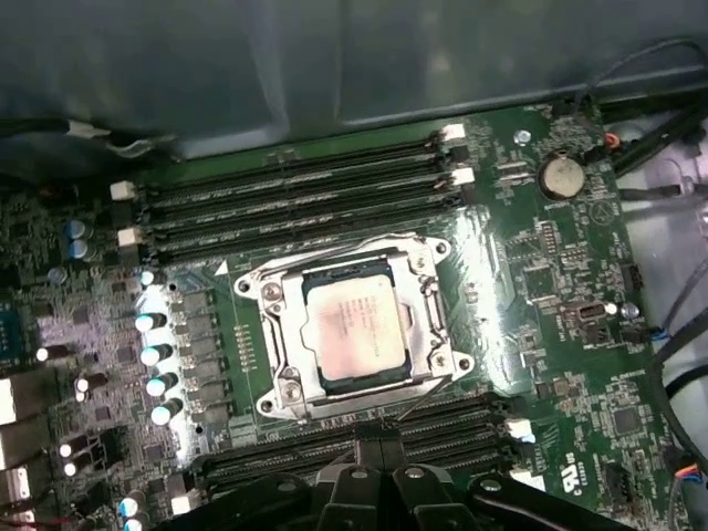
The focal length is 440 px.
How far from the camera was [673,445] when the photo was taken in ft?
0.699

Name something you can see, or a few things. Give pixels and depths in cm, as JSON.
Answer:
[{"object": "motherboard socket", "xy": [276, 333], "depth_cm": 19.8}, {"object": "cpu", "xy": [351, 325], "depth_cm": 19.7}]

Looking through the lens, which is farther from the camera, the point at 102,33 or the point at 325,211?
the point at 325,211

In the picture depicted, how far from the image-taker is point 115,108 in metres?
0.154

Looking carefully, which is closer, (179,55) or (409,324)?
(179,55)

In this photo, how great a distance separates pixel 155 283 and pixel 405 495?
0.484 ft

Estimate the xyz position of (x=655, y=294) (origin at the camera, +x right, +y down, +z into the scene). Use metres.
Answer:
(0.161, 0.013, 0.231)

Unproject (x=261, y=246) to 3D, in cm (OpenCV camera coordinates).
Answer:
(-4.2, -1.1, 20.4)

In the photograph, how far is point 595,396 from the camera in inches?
8.35

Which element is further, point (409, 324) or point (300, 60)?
point (409, 324)

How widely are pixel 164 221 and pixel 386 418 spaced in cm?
13.6

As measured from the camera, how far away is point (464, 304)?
21.0 cm

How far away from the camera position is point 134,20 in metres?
0.110

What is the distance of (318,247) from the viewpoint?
20.5 centimetres

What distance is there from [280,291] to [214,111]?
0.261ft

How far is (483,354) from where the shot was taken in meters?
0.209

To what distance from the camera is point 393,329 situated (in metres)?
0.199

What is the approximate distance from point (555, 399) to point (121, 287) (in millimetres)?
211
